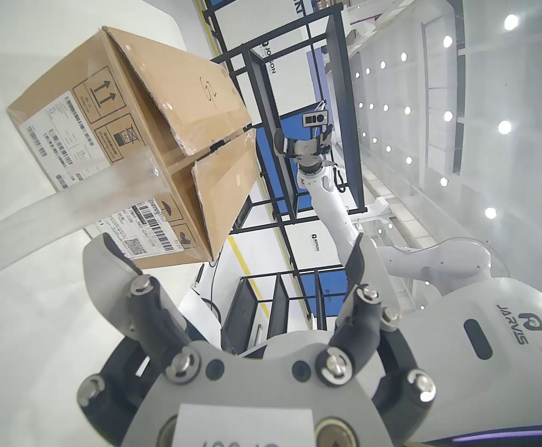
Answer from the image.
From the lens, the box at pixel (139, 127) is about 0.17 m away.
Point (287, 78) sits 2.52 m from the camera.
From point (51, 312) to the box at pixel (139, 127) it is 0.23 m.
